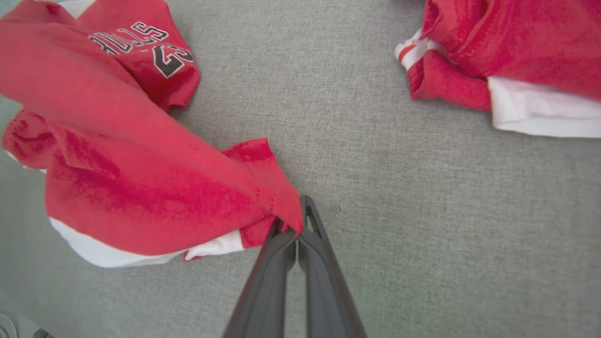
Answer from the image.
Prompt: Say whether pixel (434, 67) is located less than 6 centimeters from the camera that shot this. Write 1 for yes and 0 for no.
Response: 0

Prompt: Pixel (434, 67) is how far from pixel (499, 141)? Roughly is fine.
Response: 5 centimeters.

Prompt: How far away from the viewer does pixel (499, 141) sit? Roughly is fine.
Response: 11 centimeters.

